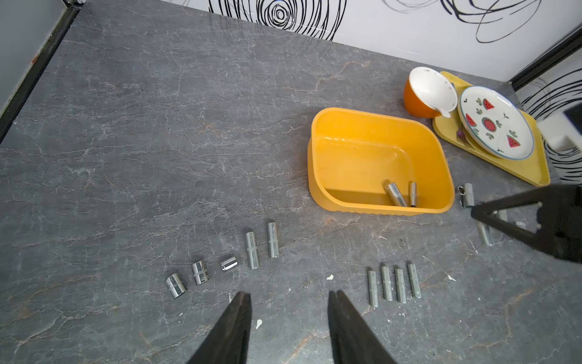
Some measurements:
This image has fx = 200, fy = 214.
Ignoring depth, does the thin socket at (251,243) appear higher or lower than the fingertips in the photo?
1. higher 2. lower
1
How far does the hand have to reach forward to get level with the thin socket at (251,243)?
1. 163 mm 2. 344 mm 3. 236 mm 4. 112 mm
1
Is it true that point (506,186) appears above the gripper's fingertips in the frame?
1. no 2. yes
2
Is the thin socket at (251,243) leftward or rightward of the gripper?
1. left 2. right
1
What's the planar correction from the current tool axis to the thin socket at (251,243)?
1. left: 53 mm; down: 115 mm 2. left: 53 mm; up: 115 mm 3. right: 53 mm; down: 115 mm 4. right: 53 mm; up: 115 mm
1
